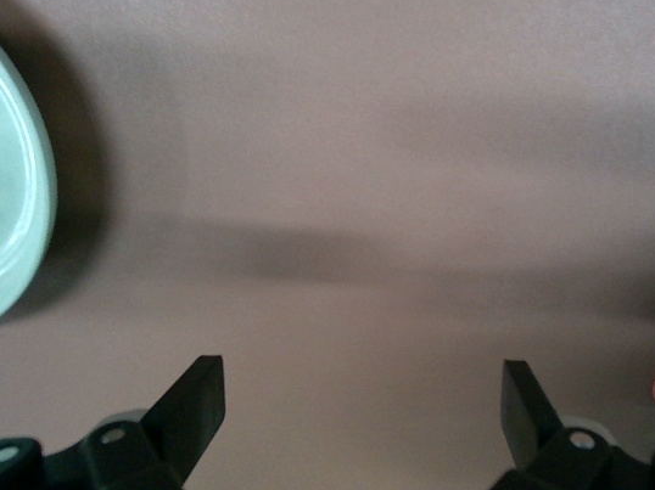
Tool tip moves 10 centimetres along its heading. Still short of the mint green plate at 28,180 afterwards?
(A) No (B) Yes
(A) No
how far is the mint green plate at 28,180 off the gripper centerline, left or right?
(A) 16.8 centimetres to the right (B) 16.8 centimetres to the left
(B) 16.8 centimetres to the left
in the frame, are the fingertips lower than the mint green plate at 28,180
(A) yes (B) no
(A) yes
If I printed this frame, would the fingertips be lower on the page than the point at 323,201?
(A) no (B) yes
(B) yes
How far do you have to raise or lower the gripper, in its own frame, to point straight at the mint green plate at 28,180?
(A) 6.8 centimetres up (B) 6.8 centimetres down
(A) 6.8 centimetres up
